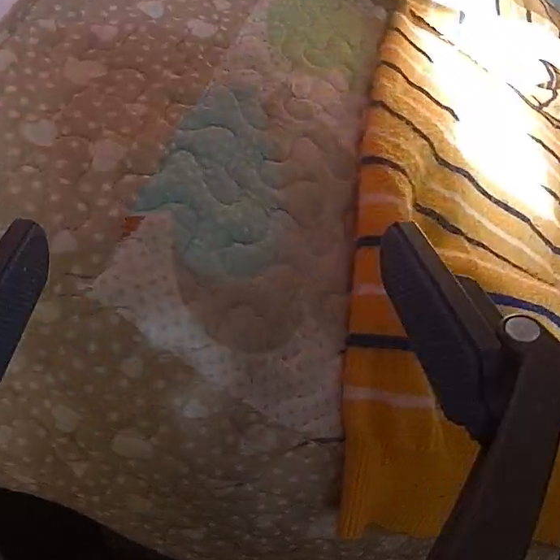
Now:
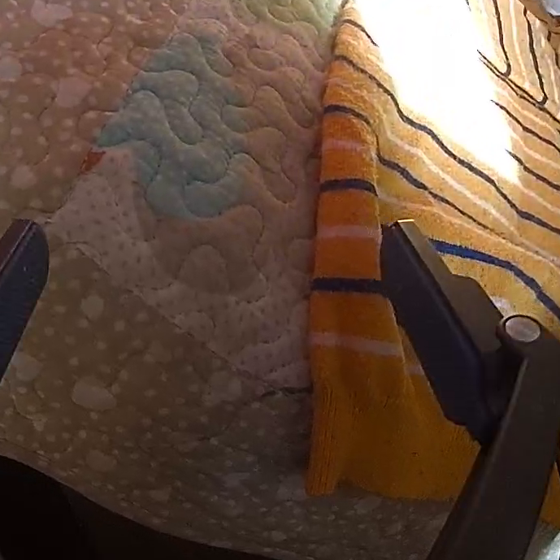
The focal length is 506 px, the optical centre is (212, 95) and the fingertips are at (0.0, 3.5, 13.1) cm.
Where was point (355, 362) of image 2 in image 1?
[388, 415]
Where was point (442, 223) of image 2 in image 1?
[477, 270]
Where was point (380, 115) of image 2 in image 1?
[417, 161]
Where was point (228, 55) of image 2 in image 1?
[265, 107]
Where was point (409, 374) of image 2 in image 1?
[438, 420]
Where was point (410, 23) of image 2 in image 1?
[447, 59]
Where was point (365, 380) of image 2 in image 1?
[397, 431]
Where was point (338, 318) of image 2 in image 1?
[372, 372]
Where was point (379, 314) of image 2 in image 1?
[411, 368]
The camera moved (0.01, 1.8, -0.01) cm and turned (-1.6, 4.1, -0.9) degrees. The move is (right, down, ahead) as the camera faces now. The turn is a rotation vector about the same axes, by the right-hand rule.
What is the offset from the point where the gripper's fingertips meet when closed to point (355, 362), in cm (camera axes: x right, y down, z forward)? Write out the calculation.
In image 1: (388, 415)
Lens distortion: too large to triangulate
Estimated depth ≈ 15.7 cm
Right of the camera ≈ 5.1 cm
Down from the camera ≈ 9.5 cm
Offset = (right, down, depth) − fingertips = (5.1, 9.5, 15.7) − (0.0, 3.5, 13.1) = (5.1, 6.0, 2.6) cm
Would closing now pinch that exact spot? no
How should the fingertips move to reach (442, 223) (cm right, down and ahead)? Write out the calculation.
In image 1: (477, 270)
Lens distortion: too large to triangulate
Estimated depth ≈ 21.4 cm
Right of the camera ≈ 10.8 cm
Down from the camera ≈ 6.0 cm
Offset = (right, down, depth) − fingertips = (10.8, 6.0, 21.4) − (0.0, 3.5, 13.1) = (10.8, 2.5, 8.3) cm
Would closing now pinch that exact spot? no
